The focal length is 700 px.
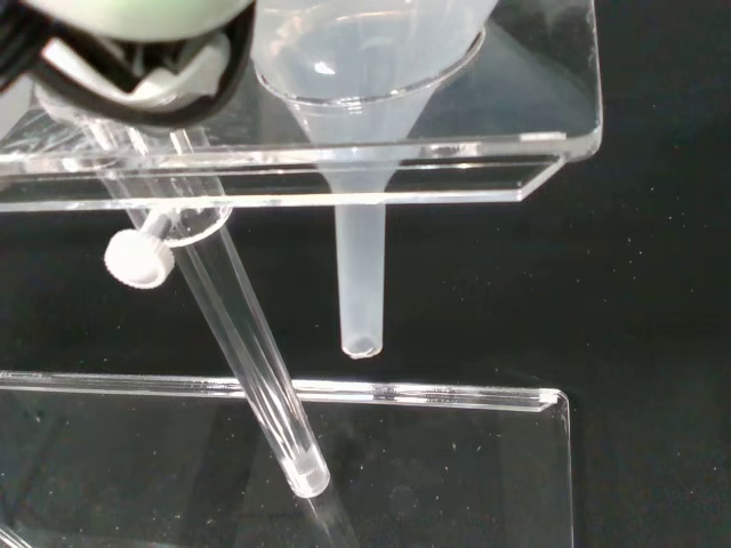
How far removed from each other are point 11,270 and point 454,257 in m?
0.261

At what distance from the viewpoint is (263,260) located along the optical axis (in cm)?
38.3

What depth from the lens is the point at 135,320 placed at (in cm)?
36.7

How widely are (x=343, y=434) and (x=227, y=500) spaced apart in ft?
0.172

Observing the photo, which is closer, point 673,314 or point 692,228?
point 673,314

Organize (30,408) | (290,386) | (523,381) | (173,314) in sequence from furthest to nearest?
(173,314), (30,408), (523,381), (290,386)

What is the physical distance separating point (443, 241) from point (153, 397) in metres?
0.165

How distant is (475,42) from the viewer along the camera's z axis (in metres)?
0.127

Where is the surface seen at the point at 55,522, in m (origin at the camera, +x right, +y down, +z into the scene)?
(-0.127, 0.101, 0.287)

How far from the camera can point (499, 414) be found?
28.6cm

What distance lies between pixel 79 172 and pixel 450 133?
6.7 centimetres

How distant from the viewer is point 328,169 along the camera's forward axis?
11.5 cm

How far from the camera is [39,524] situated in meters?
0.287

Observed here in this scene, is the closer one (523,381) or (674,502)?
(674,502)

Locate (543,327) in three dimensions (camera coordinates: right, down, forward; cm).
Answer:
(7.9, 2.4, 31.7)

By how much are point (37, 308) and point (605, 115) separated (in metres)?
0.348

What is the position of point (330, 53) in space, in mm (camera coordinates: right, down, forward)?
(-6, -38, 119)

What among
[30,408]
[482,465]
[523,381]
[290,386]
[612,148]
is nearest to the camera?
[290,386]

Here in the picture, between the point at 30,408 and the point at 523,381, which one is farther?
the point at 30,408

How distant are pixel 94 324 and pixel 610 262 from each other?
0.265 m

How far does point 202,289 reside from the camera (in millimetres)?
191

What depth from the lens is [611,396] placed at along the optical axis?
28.5 centimetres

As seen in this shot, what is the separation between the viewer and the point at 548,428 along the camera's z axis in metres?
0.278
